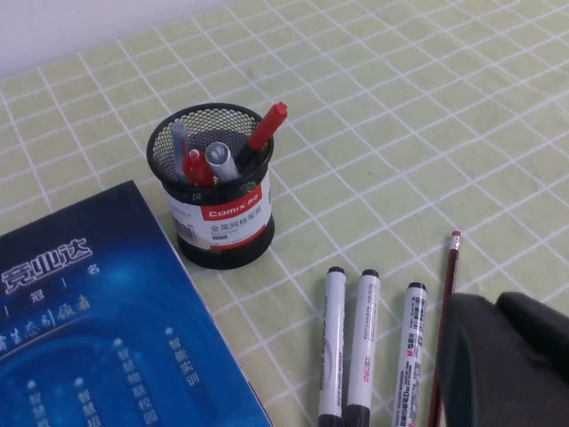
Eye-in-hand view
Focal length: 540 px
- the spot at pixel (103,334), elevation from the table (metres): 0.06
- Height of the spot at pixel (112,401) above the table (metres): 0.06
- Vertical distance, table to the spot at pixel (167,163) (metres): 0.10
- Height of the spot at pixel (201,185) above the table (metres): 0.10
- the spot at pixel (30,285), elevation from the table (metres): 0.06
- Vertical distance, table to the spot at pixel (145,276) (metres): 0.06
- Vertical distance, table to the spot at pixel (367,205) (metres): 0.00
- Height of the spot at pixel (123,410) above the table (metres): 0.06
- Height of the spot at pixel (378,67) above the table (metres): 0.00
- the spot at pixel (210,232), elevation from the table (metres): 0.05
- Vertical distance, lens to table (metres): 0.36
